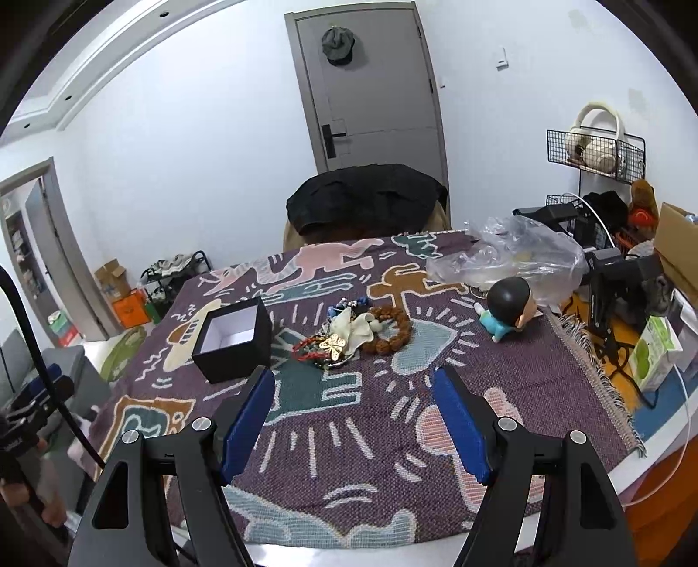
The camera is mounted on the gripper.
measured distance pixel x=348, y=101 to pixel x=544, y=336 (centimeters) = 175
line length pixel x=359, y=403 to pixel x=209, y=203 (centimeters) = 197
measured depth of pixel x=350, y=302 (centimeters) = 43
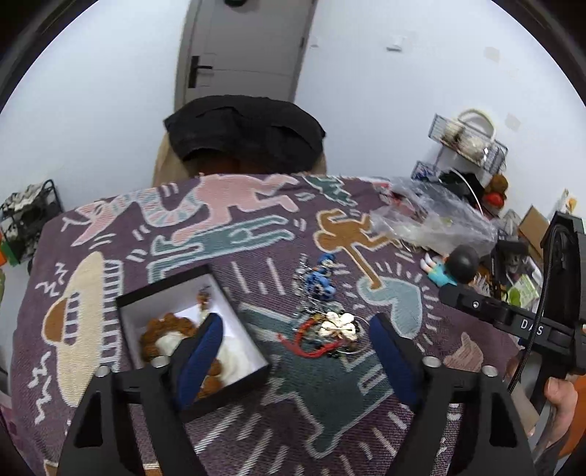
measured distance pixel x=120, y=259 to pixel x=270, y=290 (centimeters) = 23
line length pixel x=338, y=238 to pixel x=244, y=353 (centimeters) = 25
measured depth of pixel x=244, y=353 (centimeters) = 20
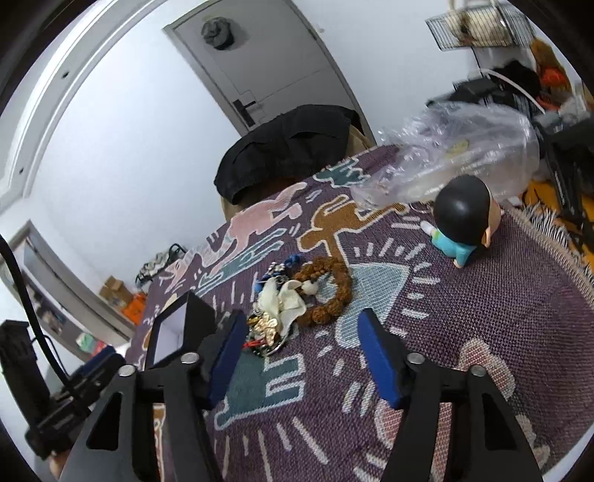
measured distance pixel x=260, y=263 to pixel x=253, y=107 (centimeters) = 148
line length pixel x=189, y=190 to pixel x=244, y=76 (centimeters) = 100
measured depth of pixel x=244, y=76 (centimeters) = 121
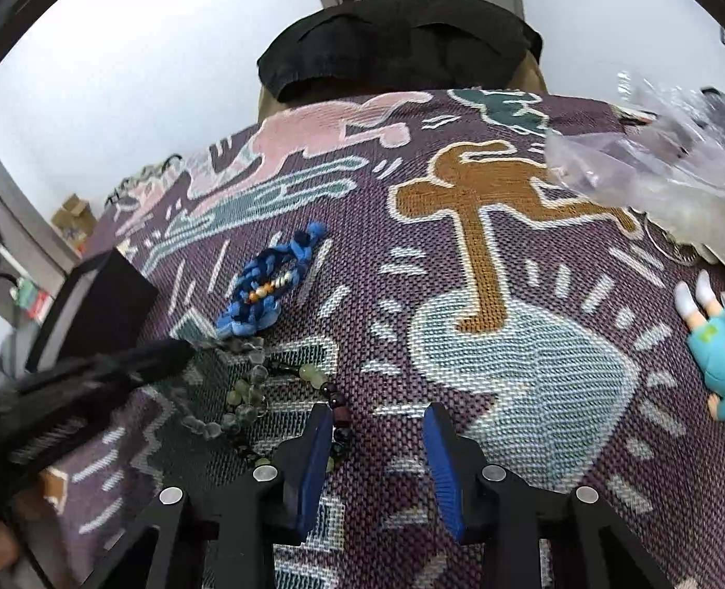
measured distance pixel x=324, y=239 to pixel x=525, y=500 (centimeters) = 19
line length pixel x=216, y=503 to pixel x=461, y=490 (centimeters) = 6
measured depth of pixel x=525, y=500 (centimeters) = 6
